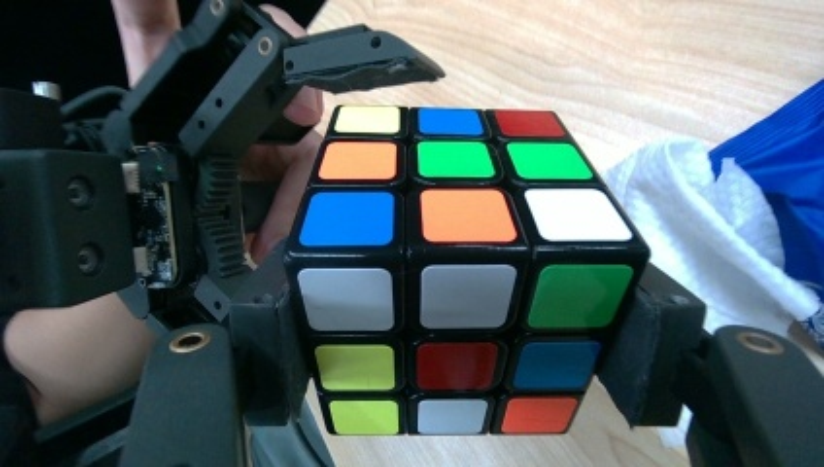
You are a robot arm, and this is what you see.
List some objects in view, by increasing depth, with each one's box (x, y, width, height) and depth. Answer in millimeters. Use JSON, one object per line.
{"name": "blue plastic bag", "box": [709, 82, 115, 264], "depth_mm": 141}
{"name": "white cloth", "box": [604, 138, 216, 199], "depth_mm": 143}

